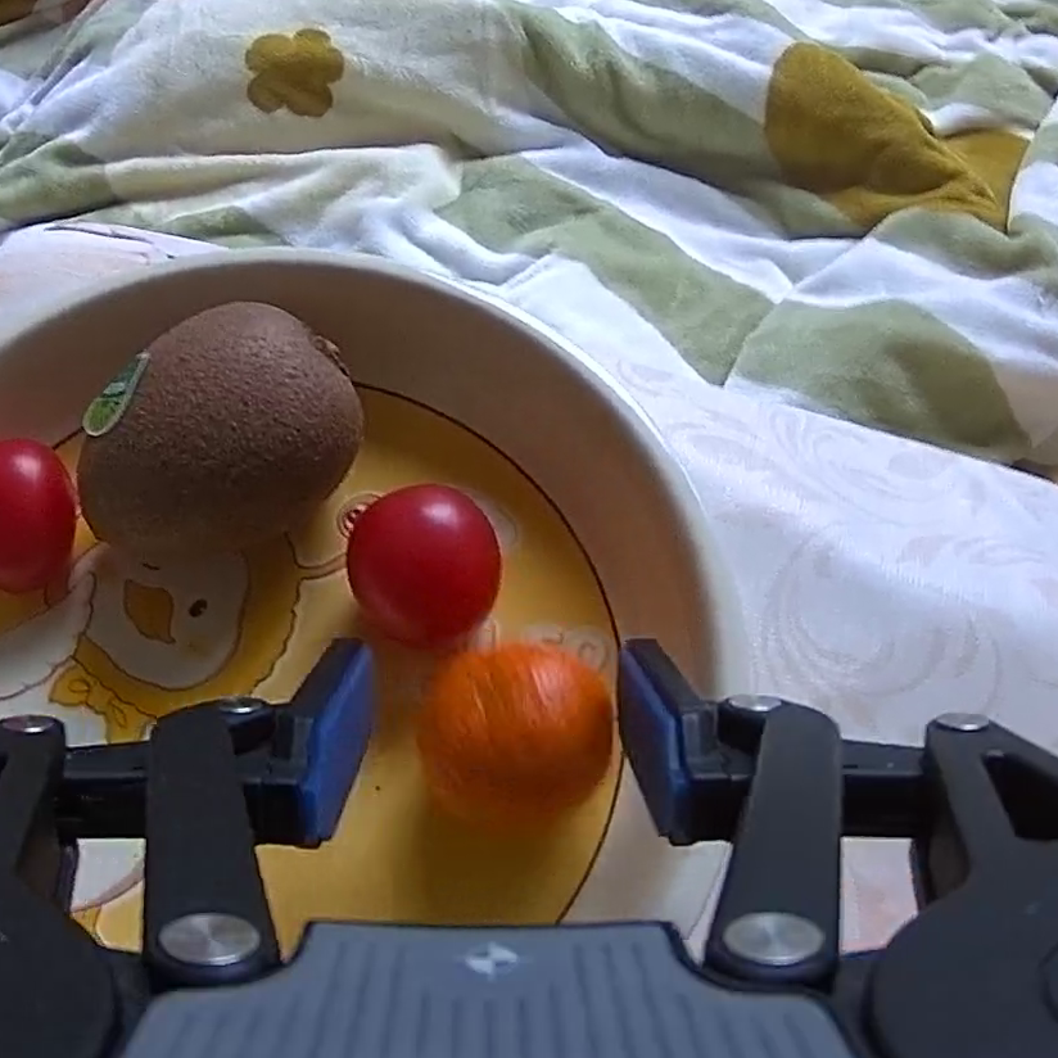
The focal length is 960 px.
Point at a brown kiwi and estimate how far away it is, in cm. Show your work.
Location: (235, 430)
Edge pixels: (161, 335), (263, 540)
Size in pixels = sqrt((263 - 161)^2 + (540 - 335)^2) = 229 px
True size ≈ 4.6 cm
Depth = focal length * true size / size in pixels = 960 * 4.6 / 229 = 19.3 cm
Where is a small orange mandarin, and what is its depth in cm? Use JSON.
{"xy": [514, 726], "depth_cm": 14.7}
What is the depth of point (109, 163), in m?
0.542
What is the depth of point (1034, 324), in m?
0.388
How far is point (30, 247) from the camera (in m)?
0.268
